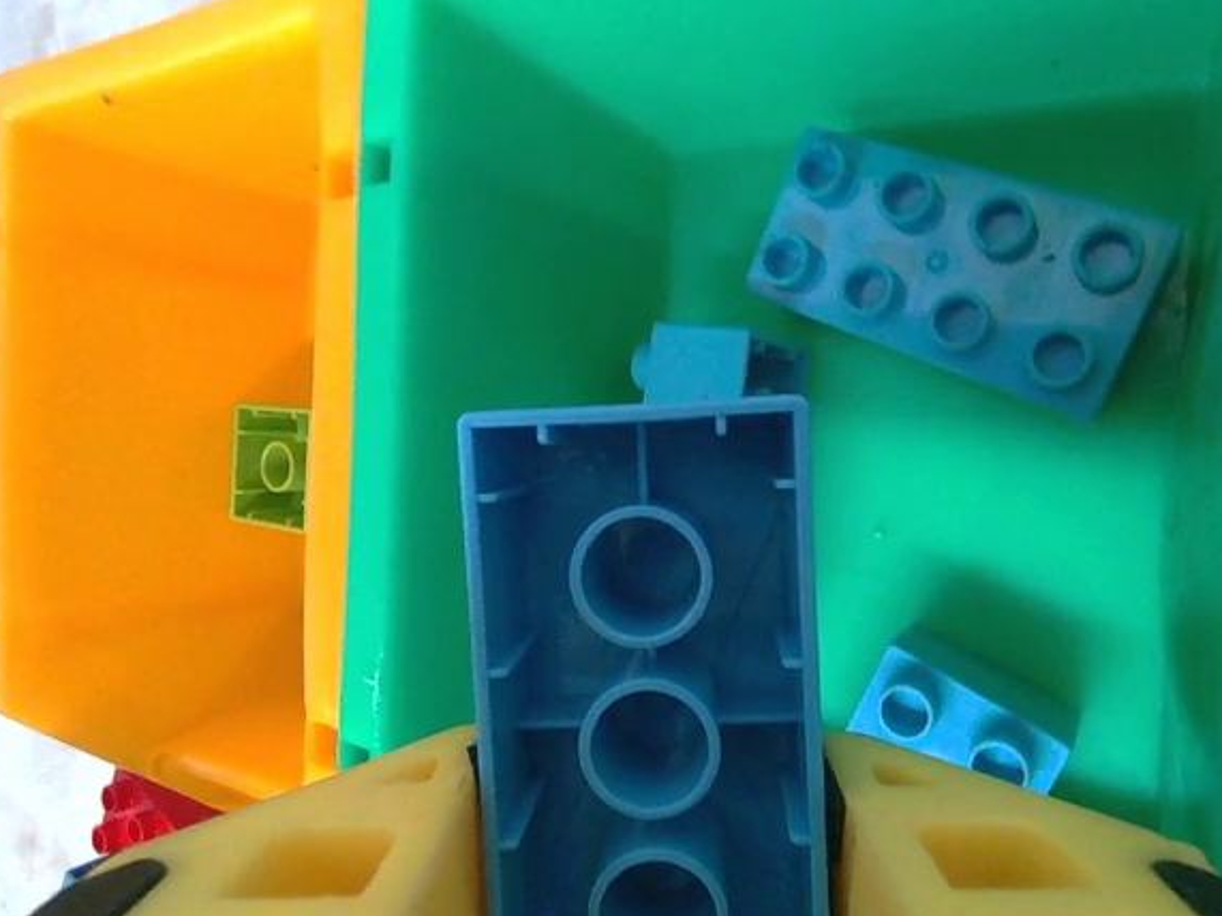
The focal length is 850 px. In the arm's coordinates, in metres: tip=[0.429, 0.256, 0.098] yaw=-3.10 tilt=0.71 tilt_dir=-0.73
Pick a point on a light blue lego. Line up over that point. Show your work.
Light blue lego: at (647, 638)
Where the gripper would land: (663, 772)
Offset right in the image ≈ 0.008 m
Offset up in the image ≈ 0.019 m
Image right, in the arm's axes = (cos(yaw), sin(yaw)) = (cos(-3.10), sin(-3.10)) = (-0.999, -0.042)
Image up, in the arm's axes = (-sin(yaw), cos(yaw)) = (0.042, -0.999)
Move = offset right · image right + offset up · image up = 0.008 · (-0.999, -0.042) + 0.019 · (0.042, -0.999) = (-0.007, -0.019) m
New position = tip + move = (0.429, 0.256) + (-0.007, -0.019) = (0.422, 0.237) m
Distance to move = √((-0.007)² + (-0.019)²) = 0.02025 m
Already lined up (within 0.02 m)? 0.02025 ≥ 0.02, so no
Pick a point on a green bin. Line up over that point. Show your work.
Green bin: at (529, 168)
Where the gripper would land: (663, 772)
Offset right in the image ≈ -0.041 m
Offset up in the image ≈ 0.084 m
Image right, in the arm's axes = (cos(yaw), sin(yaw)) = (cos(-3.10), sin(-3.10)) = (-0.999, -0.042)
Image up, in the arm's axes = (-sin(yaw), cos(yaw)) = (0.042, -0.999)
Move = offset right · image right + offset up · image up = -0.041 · (-0.999, -0.042) + 0.084 · (0.042, -0.999) = (0.044, -0.082) m
New position = tip + move = (0.429, 0.256) + (0.044, -0.082) = (0.473, 0.174) m
Distance to move = √(0.044² + (-0.082)²) = 0.093 m
Already lined up (within 0.02 m)? 0.093 ≥ 0.02, so no
